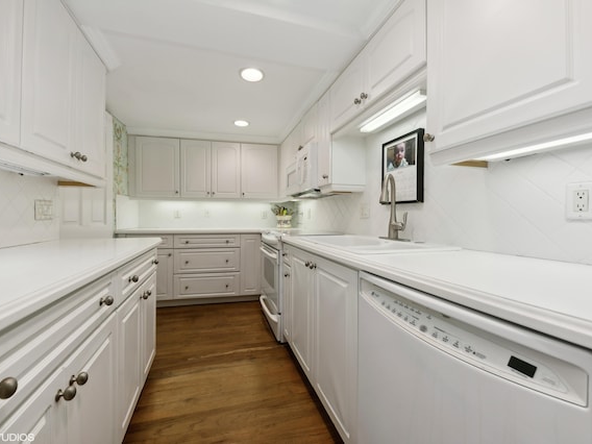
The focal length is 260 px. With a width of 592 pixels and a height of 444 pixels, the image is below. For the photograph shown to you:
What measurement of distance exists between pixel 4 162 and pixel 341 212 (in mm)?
2185

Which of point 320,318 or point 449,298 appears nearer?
point 449,298

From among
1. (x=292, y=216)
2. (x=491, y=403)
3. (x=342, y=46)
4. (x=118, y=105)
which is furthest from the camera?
(x=292, y=216)

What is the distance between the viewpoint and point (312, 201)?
3.22 meters

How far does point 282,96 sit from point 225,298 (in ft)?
8.06

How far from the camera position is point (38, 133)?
1.05 m

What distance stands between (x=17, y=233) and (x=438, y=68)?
7.25ft

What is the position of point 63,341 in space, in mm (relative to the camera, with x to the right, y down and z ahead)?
(-601, 307, 630)

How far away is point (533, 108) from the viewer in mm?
739

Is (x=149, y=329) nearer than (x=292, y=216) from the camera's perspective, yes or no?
Yes

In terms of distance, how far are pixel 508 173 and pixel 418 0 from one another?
849 mm

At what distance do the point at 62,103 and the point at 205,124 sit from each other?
6.44ft

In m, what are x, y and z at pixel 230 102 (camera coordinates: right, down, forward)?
(-0.65, -1.18, 2.50)

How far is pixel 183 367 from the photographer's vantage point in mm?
1746

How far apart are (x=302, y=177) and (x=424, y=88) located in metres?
1.38

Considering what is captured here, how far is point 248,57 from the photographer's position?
175cm

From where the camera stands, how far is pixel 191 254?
3072 millimetres

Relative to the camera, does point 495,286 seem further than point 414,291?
No

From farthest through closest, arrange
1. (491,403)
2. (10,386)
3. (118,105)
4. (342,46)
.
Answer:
(118,105) > (342,46) > (491,403) > (10,386)

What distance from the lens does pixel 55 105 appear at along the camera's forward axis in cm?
118

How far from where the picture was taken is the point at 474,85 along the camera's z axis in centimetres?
90

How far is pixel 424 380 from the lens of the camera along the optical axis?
67cm

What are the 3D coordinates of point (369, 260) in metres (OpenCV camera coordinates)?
(0.27, 0.14, 0.96)
